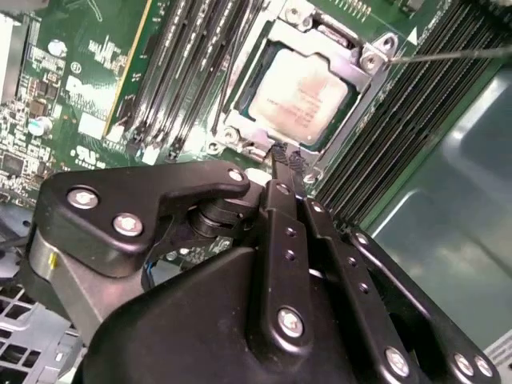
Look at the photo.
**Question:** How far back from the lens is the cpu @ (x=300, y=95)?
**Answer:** 16.7 centimetres

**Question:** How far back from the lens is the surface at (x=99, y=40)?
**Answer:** 15.9 centimetres

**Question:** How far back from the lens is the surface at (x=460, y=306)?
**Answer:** 14.0 centimetres

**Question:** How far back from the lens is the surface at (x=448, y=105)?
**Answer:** 17.8 centimetres

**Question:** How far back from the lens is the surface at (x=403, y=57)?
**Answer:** 16.7 centimetres

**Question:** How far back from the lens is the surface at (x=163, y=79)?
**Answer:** 16.5 centimetres

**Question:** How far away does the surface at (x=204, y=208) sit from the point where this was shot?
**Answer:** 10.8 centimetres

